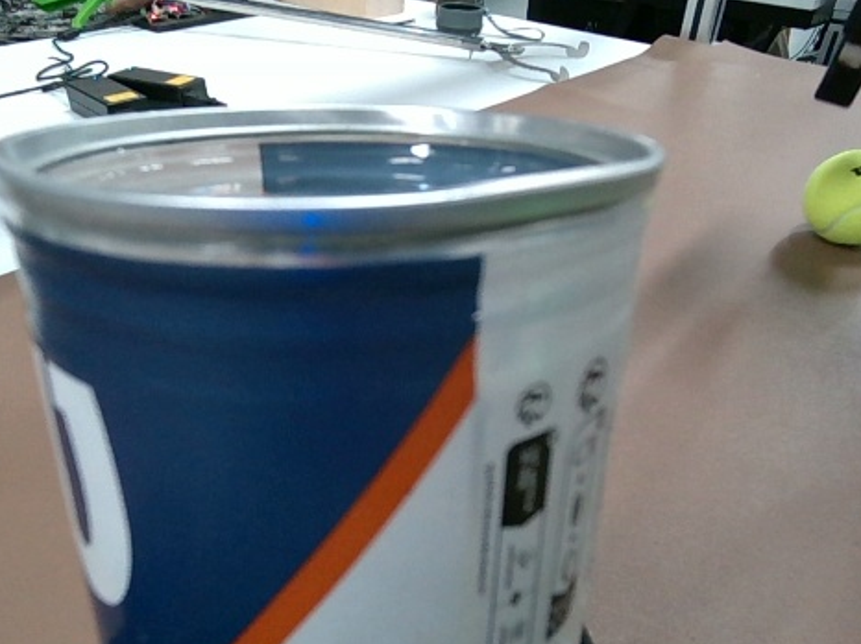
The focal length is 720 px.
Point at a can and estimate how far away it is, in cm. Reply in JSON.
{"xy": [329, 329], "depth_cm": 6.8}
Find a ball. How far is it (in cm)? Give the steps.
Location: (860, 194)
Endpoints: (859, 150), (859, 244)
Apparent size = 244 − 150 = 94 px
Real size ≈ 6.6 cm
Depth = focal length × real size ÷ apparent size = 720 × 6.6 ÷ 94 = 50.6 cm
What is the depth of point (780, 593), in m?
0.283
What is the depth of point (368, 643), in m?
0.081
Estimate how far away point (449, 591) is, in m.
0.081
